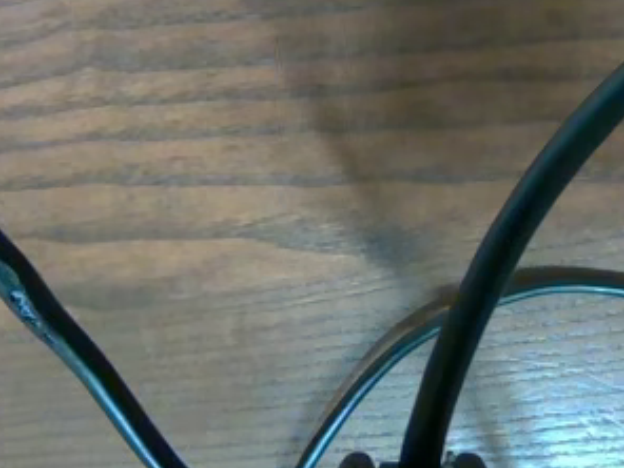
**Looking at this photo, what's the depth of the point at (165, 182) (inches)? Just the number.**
8.1

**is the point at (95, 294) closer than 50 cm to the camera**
yes

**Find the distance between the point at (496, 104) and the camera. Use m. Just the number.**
0.178

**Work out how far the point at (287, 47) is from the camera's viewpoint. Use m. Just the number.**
0.194

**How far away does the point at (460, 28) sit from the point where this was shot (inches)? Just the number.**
7.1

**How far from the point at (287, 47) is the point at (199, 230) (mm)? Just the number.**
57

